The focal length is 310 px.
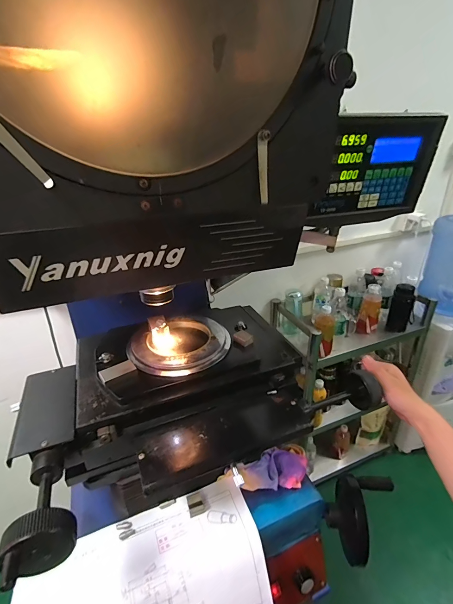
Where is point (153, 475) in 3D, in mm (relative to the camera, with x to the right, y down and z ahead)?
(-84, 198, 352)

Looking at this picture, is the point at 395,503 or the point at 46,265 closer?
the point at 46,265

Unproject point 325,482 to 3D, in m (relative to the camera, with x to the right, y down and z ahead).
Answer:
(0.438, 0.798, 1.358)

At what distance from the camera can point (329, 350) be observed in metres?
1.052

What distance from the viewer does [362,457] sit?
140.5 centimetres

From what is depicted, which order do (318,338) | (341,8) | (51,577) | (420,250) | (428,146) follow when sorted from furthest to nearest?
(420,250), (318,338), (428,146), (51,577), (341,8)

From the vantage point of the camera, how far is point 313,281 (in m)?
1.271

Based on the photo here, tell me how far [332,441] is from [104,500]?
1257mm

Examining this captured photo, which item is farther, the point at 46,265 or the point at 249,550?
the point at 249,550

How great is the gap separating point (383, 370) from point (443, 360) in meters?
1.075

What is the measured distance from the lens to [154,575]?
372mm

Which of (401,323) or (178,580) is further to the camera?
(401,323)

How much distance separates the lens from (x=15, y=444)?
1.159 feet

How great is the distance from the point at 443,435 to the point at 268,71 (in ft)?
1.620

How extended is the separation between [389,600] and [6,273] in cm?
147.2

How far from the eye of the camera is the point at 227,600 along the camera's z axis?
39.1 cm

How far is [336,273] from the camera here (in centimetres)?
122.4

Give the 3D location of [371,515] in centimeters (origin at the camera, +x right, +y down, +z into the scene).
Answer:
(55.4, 81.6, 117.1)

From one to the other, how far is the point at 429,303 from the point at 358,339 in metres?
0.295

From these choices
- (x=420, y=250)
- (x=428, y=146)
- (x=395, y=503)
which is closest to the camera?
(x=428, y=146)

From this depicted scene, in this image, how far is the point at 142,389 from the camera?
415 mm

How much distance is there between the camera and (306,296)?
1.301m

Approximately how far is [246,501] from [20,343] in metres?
1.204
